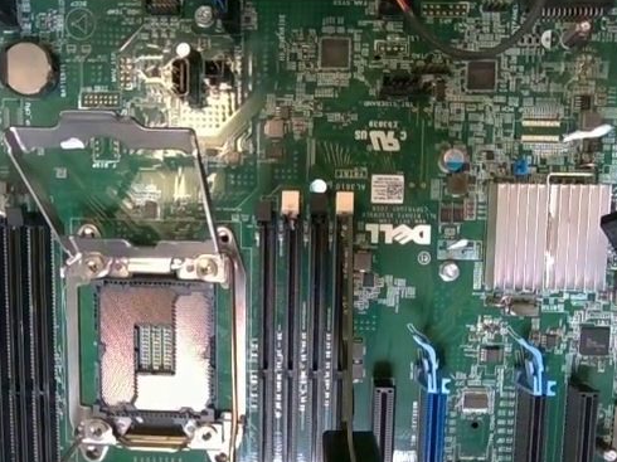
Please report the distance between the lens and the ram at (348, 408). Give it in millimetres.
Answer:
208 millimetres
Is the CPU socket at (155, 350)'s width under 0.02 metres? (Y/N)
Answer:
N
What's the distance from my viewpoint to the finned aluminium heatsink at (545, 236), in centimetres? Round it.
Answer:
19 centimetres
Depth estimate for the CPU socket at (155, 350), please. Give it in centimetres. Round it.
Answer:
21 centimetres
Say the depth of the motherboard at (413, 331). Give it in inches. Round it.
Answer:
8 inches
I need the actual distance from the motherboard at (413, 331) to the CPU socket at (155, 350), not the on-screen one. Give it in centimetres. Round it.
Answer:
11 centimetres
